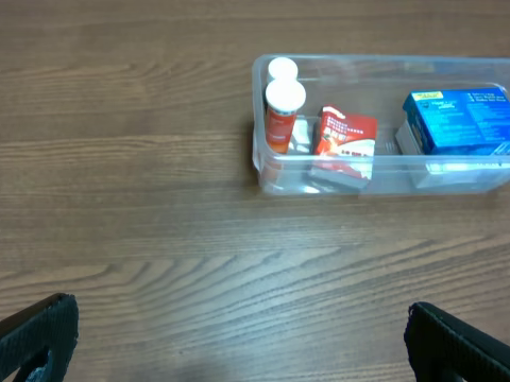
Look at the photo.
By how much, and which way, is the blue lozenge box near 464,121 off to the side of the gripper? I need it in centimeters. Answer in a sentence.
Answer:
It's 25.0 cm right.
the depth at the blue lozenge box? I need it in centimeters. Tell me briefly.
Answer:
Close to 38.1 cm.
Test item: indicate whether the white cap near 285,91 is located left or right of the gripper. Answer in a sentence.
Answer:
For the white cap near 285,91, it's right.
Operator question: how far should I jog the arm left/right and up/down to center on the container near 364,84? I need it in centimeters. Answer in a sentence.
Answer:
I'd say 14.7 cm right and 0.7 cm up.
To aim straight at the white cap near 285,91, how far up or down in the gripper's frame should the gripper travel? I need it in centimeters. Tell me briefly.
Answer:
Estimate: 1.9 cm up.
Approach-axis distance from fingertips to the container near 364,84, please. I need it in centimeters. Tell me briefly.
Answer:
About 35.3 cm, forward only.
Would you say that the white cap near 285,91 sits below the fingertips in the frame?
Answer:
No.
